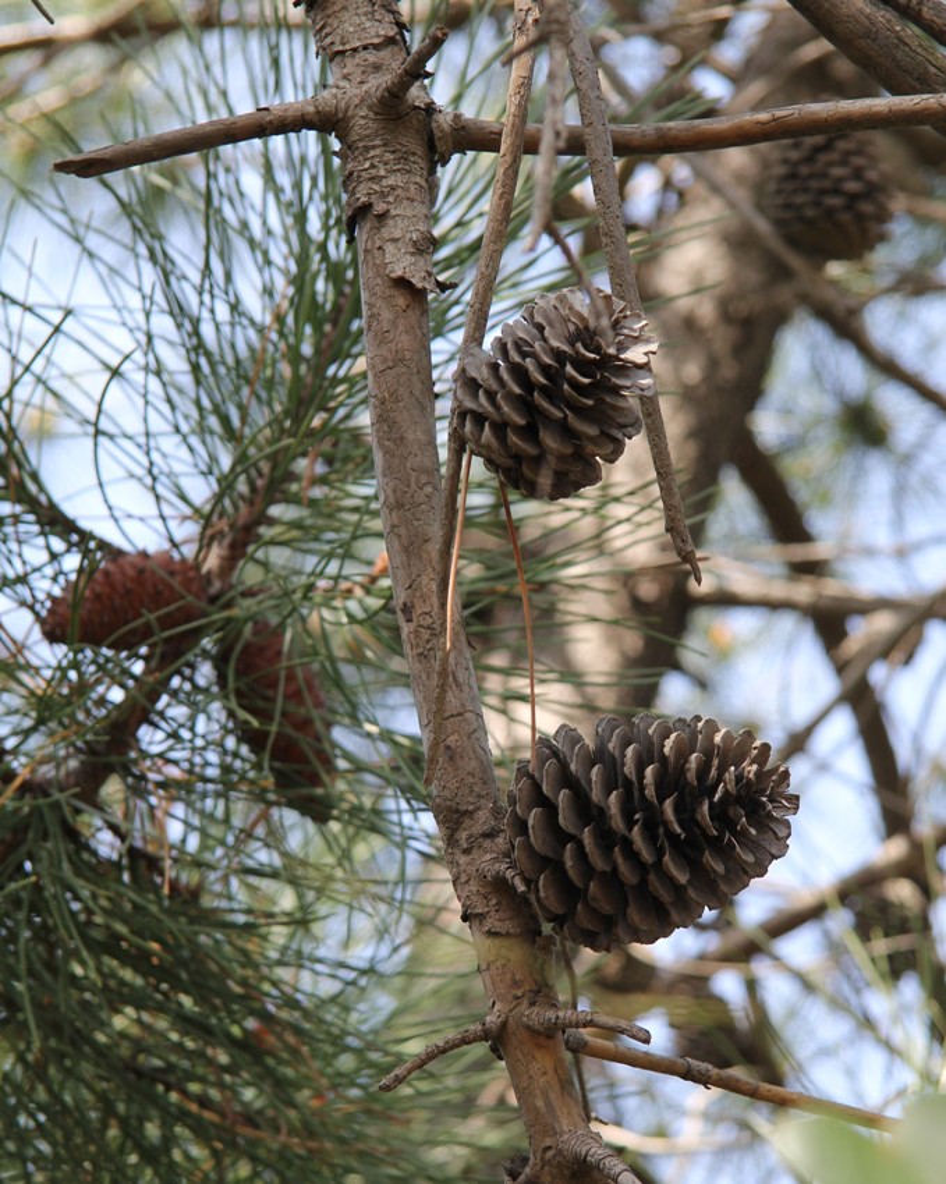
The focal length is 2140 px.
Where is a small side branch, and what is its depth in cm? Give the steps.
Pixel: (726, 1083)
Opposite edges: (564, 1038), (893, 1127)
Size in pixels = sqrt((893 - 564)**2 + (1127 - 1038)**2) = 341 px
Physical size ~ 9.3 cm
Distance = focal length * physical size / size in pixels = 2140 * 9.3 / 341 = 58.4 cm
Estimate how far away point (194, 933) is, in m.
0.96
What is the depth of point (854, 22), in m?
0.66
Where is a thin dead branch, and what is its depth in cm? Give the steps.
Pixel: (623, 273)
Opposite edges: (573, 10), (698, 582)
Size in pixels = sqrt((698 - 573)**2 + (582 - 10)**2) = 585 px
Physical size ~ 16.3 cm
Distance = focal length * physical size / size in pixels = 2140 * 16.3 / 585 = 59.6 cm
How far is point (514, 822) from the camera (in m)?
0.63
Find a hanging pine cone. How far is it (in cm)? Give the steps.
Pixel: (645, 826)
Opposite edges: (514, 857), (785, 790)
Size in pixels = sqrt((785 - 514)**2 + (857 - 790)**2) = 279 px
Physical size ~ 8.5 cm
Distance = focal length * physical size / size in pixels = 2140 * 8.5 / 279 = 65.2 cm
